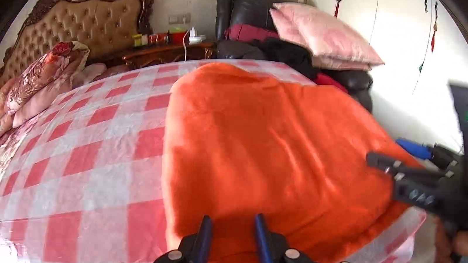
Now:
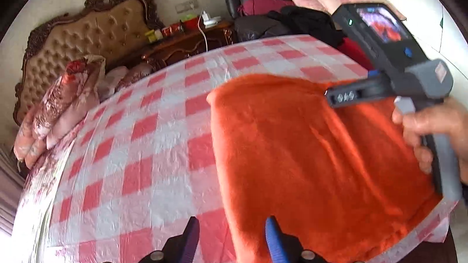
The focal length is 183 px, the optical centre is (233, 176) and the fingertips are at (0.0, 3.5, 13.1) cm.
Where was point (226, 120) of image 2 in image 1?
[181, 109]
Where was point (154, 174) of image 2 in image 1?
[98, 158]
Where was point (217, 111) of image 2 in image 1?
[174, 99]
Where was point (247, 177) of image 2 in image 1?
[194, 168]
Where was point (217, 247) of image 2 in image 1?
[145, 242]
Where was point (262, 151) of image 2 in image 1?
[215, 142]
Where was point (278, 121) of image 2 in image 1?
[236, 116]
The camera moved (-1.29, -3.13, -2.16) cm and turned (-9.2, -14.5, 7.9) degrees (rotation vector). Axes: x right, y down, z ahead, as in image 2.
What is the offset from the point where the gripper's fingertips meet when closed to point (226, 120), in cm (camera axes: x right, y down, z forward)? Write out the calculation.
In image 1: (181, 109)
Lens distortion: too large to triangulate
Depth by eye: about 20.1 cm
Right of the camera: about -0.8 cm
Down from the camera: about -6.3 cm
From the fingertips = (right, down, depth) - fingertips = (-0.8, -6.3, 20.1) - (0.0, 3.5, 13.1) = (-0.8, -9.8, 7.0) cm
Would closing now pinch that exact spot? no
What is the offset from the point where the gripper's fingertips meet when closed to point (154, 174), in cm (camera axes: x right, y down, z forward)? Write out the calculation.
In image 1: (98, 158)
Lens distortion: significant, but it mostly cancels in the depth
Corrected for the turn = (98, 158) rotated by (9.2, 14.5, -7.9) degrees = (155, 146)
Disparity in y = 146 - 174 = -28 px
Pixels from centre = 146 - 176 = -30 px
Depth = (focal length * move down - pixels from centre * move ahead) / disparity = (183 * (-3.13) - (-30) * (-2.16)) / (-28) = (-572.79 - 64.8) / (-28) = -637.59 / (-28) = 22.8 cm
Right of the camera: about -10.5 cm
Down from the camera: about -0.2 cm
From the fingertips = (right, down, depth) - fingertips = (-10.5, -0.2, 22.8) - (0.0, 3.5, 13.1) = (-10.5, -3.7, 9.7) cm
Would closing now pinch that exact spot? no
